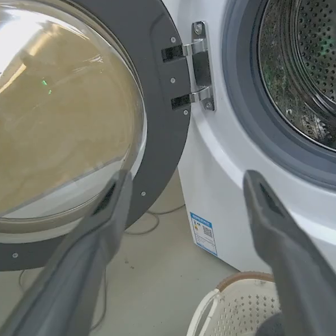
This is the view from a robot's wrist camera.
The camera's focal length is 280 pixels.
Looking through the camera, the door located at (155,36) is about 38cm away.
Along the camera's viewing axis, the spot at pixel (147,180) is 46cm out.
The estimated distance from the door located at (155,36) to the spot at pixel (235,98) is 15cm.
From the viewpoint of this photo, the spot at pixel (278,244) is 8cm away.
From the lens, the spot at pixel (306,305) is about 6cm away.
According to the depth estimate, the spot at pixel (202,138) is 51cm from the camera.
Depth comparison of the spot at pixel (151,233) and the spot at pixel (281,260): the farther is the spot at pixel (151,233).
